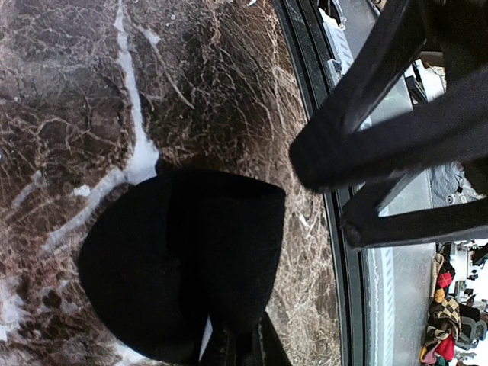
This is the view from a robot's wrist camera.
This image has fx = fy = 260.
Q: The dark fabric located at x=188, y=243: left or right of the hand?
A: left
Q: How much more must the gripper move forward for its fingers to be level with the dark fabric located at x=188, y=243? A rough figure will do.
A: 1 centimeter
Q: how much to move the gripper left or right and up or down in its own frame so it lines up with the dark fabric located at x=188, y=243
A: left: 20 mm, up: 32 mm
